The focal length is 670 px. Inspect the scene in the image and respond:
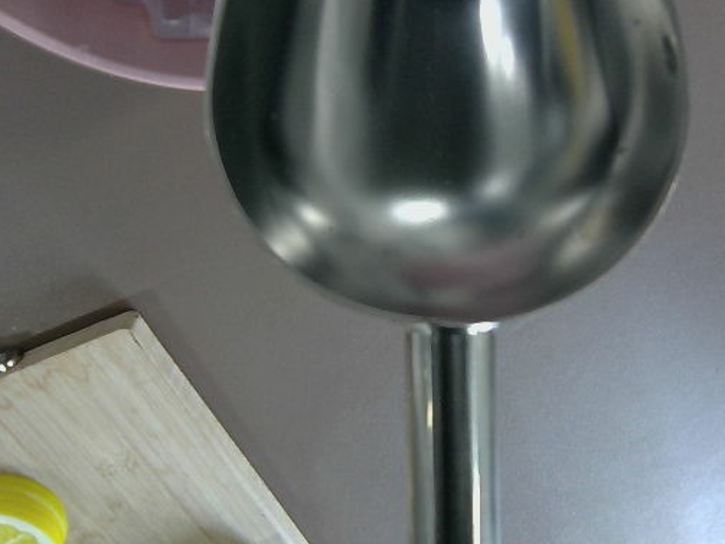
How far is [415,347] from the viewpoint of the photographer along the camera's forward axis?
0.320 ft

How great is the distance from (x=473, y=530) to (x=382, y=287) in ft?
0.123

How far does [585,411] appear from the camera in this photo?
379 millimetres

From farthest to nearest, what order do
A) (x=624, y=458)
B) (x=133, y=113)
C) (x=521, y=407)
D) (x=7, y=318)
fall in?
(x=624, y=458), (x=521, y=407), (x=7, y=318), (x=133, y=113)

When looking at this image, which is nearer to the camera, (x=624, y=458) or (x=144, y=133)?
(x=144, y=133)

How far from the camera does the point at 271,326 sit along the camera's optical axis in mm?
335

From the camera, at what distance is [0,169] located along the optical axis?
0.286m

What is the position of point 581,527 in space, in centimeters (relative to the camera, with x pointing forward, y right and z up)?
(42.9, 14.3, -16.6)

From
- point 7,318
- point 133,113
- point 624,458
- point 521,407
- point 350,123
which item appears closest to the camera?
point 350,123

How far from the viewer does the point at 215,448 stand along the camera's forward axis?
1.151 ft

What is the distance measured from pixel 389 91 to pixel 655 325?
11.89 inches

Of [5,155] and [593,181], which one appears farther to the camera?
[5,155]

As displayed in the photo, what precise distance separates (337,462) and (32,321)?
0.177 metres

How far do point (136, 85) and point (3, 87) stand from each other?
5.1cm

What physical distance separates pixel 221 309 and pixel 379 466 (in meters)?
0.138

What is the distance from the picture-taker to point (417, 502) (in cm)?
9.6

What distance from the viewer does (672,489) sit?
0.419 m

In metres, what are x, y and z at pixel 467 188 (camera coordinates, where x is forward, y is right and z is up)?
(0.103, 0.016, 0.013)

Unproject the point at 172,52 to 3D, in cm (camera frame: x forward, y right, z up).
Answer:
(18.8, -5.3, 6.1)

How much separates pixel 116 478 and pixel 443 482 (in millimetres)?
307

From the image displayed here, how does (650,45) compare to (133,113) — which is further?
(133,113)

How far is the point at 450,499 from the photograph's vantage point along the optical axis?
94mm

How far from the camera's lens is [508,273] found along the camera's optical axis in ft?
0.344
